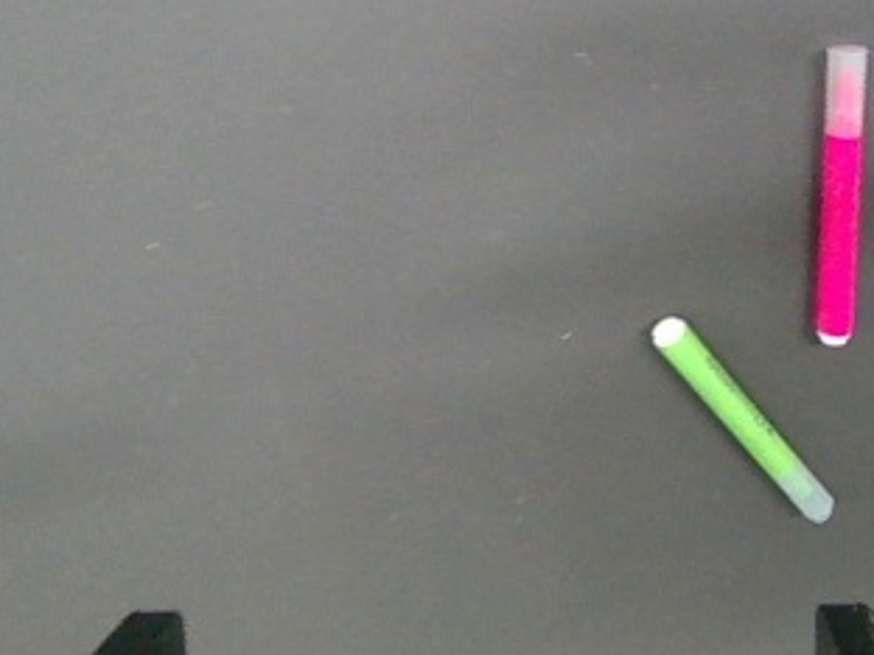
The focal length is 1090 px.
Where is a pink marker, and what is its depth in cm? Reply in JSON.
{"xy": [841, 146], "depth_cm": 44.6}
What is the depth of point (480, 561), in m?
0.516
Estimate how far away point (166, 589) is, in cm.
50.2
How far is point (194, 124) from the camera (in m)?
0.419
